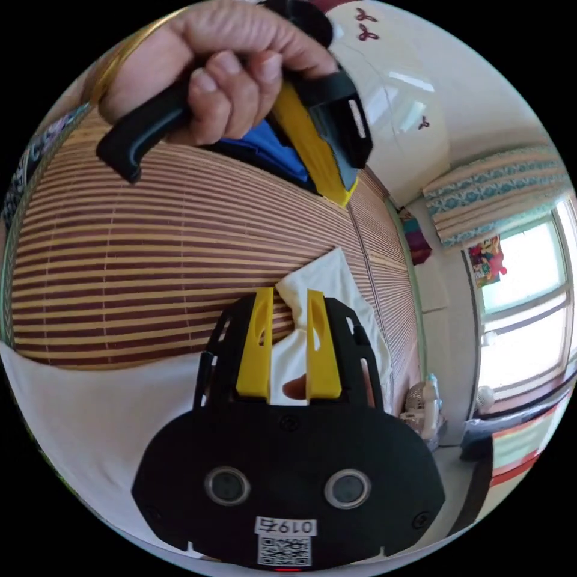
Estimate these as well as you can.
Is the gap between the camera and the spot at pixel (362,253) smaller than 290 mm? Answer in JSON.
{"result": false}
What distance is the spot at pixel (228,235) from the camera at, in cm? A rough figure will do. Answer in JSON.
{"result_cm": 20}
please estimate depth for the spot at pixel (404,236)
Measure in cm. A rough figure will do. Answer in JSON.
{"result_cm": 121}
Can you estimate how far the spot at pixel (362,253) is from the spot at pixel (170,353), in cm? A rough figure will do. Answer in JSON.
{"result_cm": 53}
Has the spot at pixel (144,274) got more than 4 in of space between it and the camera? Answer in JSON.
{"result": true}
